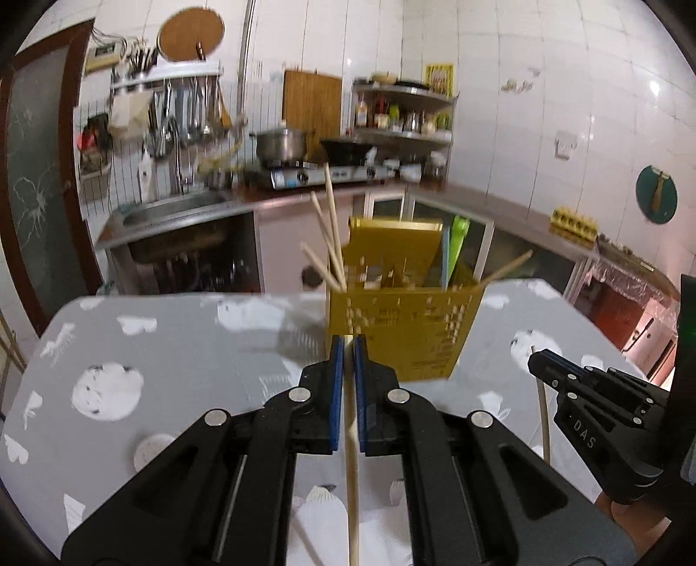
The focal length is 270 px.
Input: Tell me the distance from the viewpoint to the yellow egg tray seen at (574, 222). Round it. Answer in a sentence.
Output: From the viewpoint of this photo, the yellow egg tray seen at (574, 222) is 101 cm away.
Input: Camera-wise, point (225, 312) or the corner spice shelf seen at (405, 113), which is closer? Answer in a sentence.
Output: Measured from the camera, the closer of point (225, 312) and the corner spice shelf seen at (405, 113) is point (225, 312).
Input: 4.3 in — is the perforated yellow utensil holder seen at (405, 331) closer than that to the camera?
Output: No.
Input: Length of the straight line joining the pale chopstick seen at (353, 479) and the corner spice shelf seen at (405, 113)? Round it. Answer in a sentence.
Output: The 3D distance between the pale chopstick seen at (353, 479) and the corner spice shelf seen at (405, 113) comes to 205 cm.
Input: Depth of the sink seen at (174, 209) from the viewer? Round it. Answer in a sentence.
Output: From the lens, the sink seen at (174, 209) is about 87 cm away.
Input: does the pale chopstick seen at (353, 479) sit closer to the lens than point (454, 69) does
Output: Yes.
